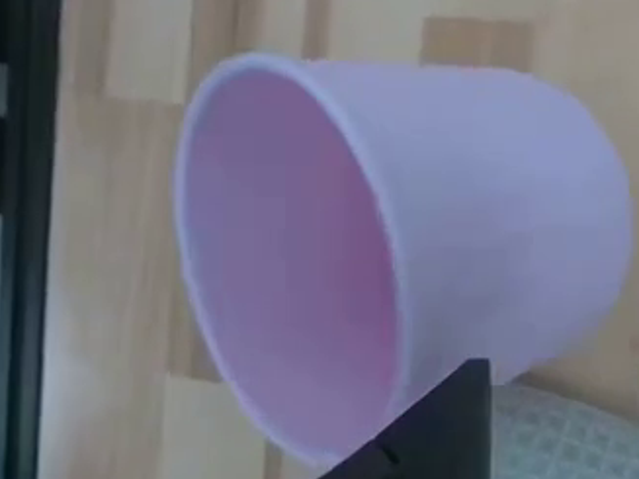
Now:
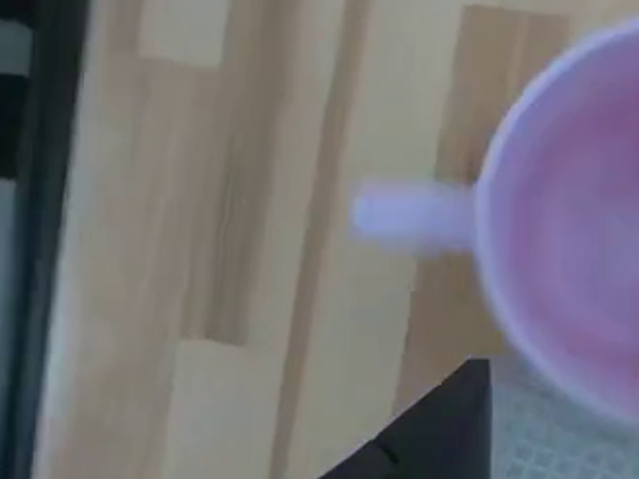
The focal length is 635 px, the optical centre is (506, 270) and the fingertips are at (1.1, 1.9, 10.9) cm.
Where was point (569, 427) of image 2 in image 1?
[565, 432]
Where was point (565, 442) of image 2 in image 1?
[562, 448]
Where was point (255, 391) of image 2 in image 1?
[242, 427]
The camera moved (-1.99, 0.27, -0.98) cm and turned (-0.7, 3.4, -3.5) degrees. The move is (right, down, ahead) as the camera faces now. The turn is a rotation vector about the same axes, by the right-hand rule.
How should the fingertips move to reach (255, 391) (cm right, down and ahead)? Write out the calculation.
Same point in image 1: (242, 427)
Lens distortion: small
Corrected for the turn = (242, 427) rotated by (0.7, -3.4, 3.5) degrees = (188, 405)
Shift in x = 188 - 255 = -67 px
Pixels from centre = 188 - 506 = -318 px
Depth = (focal length * move right - pixels from centre * move ahead) / shift = (635 * (-1.99) - (-318) * (-0.98)) / (-67) = (-1263.65 - 311.64) / (-67) = -1575.29 / (-67) = 23.5 cm
Right of the camera = (x - centre x) * depth / focal length = (255 - 506) * 23.5 / 635 = -9.3 cm
Down from the camera = (y - centre y) * depth / focal length = (391 - 270) * 23.5 / 635 = 4.5 cm
Offset = (right, down, depth) - fingertips = (-9.3, 4.5, 23.5) - (1.1, 1.9, 10.9) = (-10.4, 2.6, 12.6) cm
Between the fingers? no
